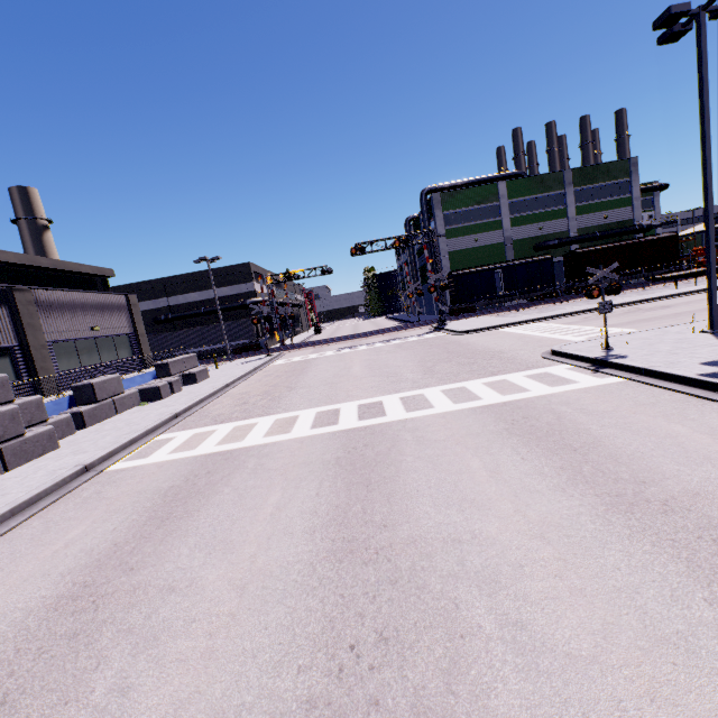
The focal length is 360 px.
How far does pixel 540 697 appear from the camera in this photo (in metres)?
2.74

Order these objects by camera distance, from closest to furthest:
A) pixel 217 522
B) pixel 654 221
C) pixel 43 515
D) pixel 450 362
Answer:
pixel 217 522 < pixel 43 515 < pixel 450 362 < pixel 654 221

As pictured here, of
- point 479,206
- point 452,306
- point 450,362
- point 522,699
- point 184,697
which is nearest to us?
point 522,699

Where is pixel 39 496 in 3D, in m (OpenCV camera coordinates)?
(-7.45, 3.21, 8.38)

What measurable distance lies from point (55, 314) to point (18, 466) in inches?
389

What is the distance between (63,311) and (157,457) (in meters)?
13.2

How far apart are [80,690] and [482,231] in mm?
48303

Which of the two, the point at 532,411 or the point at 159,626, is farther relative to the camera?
the point at 532,411

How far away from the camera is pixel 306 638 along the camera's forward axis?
3.59 metres

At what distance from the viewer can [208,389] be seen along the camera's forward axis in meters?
19.7

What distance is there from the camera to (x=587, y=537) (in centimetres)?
427

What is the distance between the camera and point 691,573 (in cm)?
355

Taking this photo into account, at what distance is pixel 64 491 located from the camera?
8648mm

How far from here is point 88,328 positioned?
19.7 metres

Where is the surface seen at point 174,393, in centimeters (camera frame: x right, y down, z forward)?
(-1047, 194, 2036)

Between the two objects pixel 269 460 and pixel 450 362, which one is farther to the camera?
pixel 450 362

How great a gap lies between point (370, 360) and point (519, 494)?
646 inches

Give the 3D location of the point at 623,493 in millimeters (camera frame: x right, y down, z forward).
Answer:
(3671, 1863, 4988)

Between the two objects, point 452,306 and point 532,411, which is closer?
point 532,411

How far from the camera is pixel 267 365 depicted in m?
28.6

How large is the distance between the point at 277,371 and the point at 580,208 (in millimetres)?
42751

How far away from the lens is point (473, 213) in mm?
43969

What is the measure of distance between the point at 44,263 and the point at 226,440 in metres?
26.5
